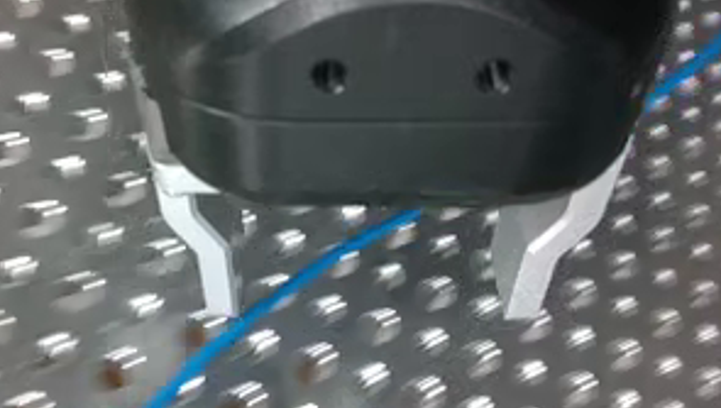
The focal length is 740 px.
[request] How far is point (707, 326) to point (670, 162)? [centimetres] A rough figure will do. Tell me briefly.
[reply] Best guess: 6 centimetres.
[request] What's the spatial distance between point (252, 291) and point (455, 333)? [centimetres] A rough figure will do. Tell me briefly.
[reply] About 5 centimetres apart.
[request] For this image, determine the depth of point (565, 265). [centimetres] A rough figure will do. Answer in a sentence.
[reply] That's 21 centimetres.
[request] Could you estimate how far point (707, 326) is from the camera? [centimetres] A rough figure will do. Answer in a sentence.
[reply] Point (707, 326) sits about 22 centimetres away.
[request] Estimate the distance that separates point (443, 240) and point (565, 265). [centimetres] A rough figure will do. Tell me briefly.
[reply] Approximately 4 centimetres.
